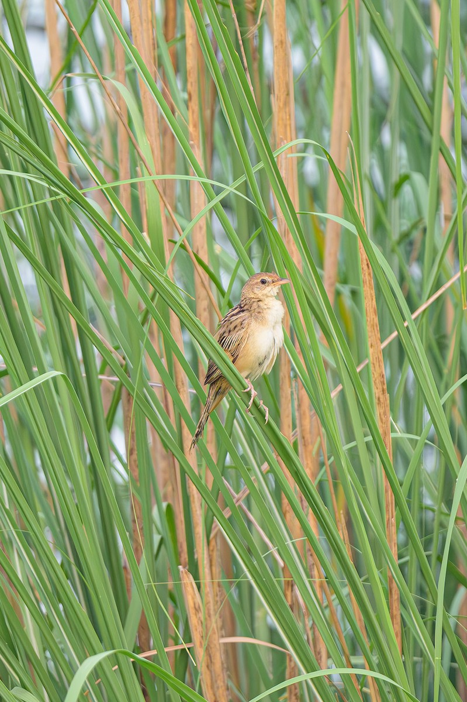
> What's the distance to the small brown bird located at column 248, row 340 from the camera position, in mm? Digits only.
417
